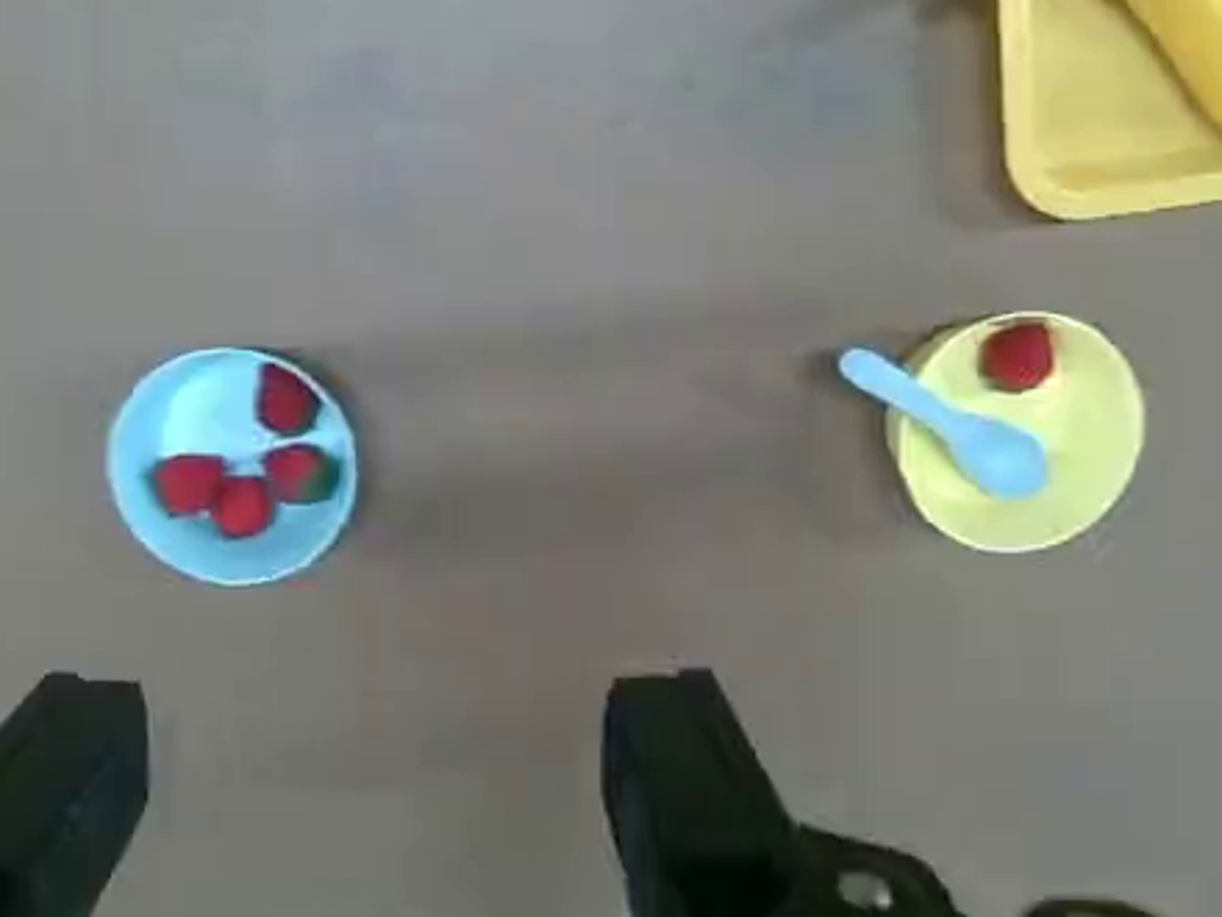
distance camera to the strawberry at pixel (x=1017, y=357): 20 in
